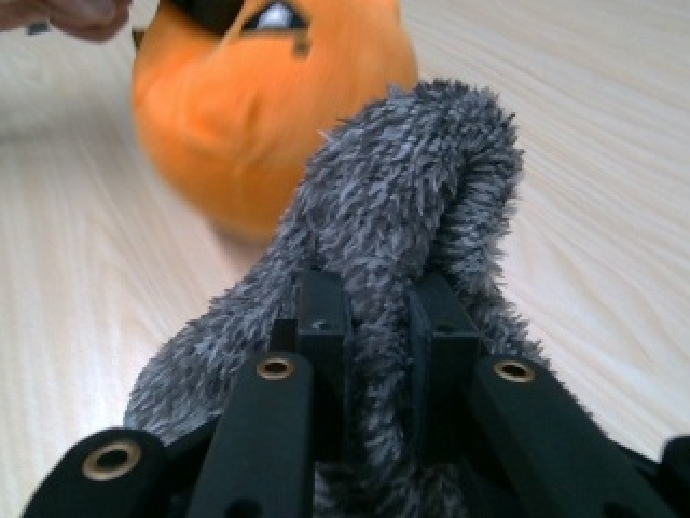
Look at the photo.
Question: What depth would a depth sensor at the camera report for the orange plush toy at (253,98)? Answer in cm.
Answer: 15.9 cm.

Question: which one is more distant the point at (253,344) or the point at (11,156)
Answer: The point at (11,156).

Question: What depth does the camera see the grey plush toy at (415,182) at? Answer in cm.
Answer: 8.7 cm.

Question: Depth-wise, how much farther is the point at (117,203) than the point at (475,350)? Answer in cm.
Answer: 19.7 cm.

Question: The point at (359,232) or the point at (667,495), farther from camera?
Answer: The point at (359,232).

